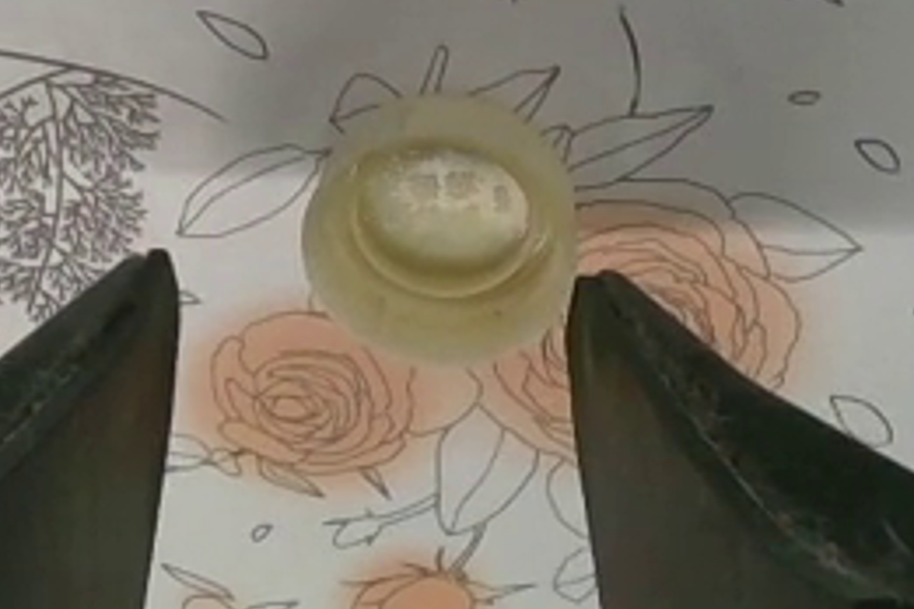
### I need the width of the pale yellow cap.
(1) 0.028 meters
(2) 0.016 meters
(1)

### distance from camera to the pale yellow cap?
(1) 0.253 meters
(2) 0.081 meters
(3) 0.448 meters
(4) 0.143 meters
(4)

